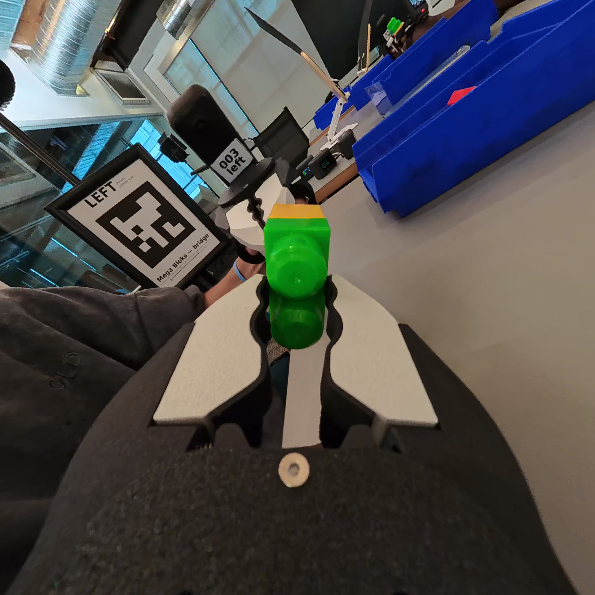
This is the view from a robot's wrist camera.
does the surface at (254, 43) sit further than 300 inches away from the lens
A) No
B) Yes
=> A
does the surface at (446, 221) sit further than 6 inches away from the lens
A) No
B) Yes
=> B
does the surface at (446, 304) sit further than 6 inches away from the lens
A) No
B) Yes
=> B
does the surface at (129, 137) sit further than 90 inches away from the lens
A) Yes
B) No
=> A
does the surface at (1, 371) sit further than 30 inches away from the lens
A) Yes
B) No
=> B
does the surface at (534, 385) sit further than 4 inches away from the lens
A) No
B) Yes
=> B
